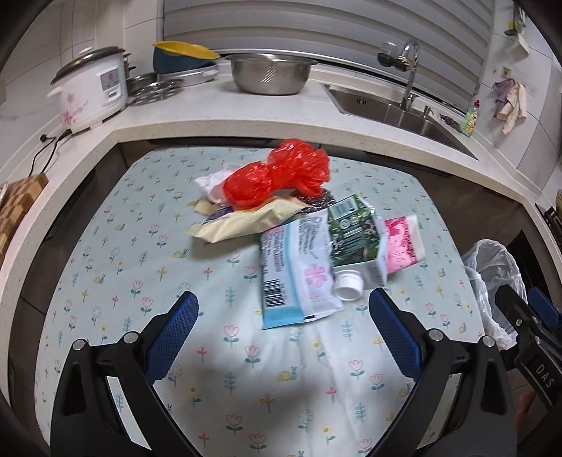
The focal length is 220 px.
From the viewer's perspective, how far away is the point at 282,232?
233mm

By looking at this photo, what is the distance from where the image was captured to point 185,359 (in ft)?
0.575

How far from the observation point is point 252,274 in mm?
249

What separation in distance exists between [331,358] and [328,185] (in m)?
0.283

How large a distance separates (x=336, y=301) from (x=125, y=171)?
1.956ft

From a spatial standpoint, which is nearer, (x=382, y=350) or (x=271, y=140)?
(x=382, y=350)

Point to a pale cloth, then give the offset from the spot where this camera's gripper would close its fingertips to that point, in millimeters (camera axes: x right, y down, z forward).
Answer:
(218, 352), offset (-64, 90, 55)

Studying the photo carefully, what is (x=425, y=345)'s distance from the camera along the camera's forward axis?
6.1 cm

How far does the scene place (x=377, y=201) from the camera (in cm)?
35.8

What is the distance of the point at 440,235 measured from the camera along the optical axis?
320 mm

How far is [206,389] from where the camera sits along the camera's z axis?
0.158 m

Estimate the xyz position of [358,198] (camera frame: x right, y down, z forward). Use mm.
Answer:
(94, -37, 252)

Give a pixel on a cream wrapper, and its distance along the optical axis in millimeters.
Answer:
(246, 221), 227 millimeters

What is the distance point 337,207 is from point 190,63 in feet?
2.344

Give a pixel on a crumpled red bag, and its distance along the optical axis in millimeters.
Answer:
[285, 176], 265 millimeters

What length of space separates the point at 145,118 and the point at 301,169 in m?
0.420

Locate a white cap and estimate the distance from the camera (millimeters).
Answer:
(348, 285), 187 millimeters

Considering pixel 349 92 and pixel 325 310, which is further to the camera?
pixel 349 92

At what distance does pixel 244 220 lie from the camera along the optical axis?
0.227 m

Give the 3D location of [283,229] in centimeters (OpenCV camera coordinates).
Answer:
(0.2, 0.1, 23.7)

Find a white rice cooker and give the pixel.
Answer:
(91, 93)

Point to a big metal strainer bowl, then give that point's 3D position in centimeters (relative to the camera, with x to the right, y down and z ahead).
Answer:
(270, 74), at (-2.8, -40.4, 46.4)

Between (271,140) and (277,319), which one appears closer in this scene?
(277,319)
